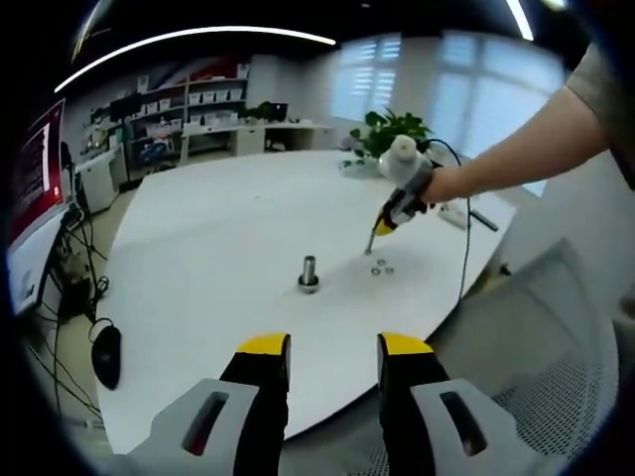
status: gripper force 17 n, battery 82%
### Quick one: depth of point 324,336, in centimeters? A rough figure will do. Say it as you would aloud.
twenty-nine centimetres

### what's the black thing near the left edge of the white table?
it looks like a computer mouse.

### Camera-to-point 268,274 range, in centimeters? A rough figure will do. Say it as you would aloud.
thirty-seven centimetres

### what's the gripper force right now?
17 n

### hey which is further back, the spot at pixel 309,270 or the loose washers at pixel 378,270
the loose washers

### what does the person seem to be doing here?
picking up or placing small metal rings

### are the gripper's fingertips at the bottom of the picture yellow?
yes, both of them have yellow tips.

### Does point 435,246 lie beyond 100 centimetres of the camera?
nope

